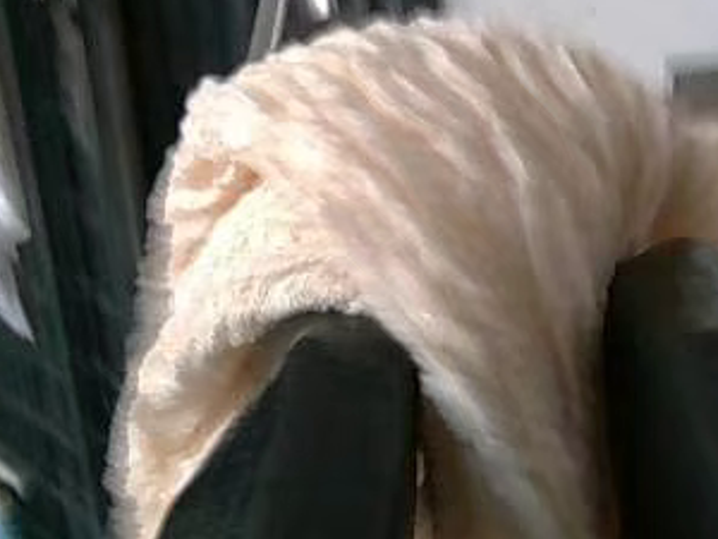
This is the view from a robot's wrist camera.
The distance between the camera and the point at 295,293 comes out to 83 mm.
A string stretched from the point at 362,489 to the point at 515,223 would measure 25 mm.
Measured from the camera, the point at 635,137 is 92 mm away.
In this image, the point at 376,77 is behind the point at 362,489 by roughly 23 mm.
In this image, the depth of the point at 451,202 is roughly 77 mm.
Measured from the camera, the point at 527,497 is 71 mm away.
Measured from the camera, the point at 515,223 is 77 mm away.
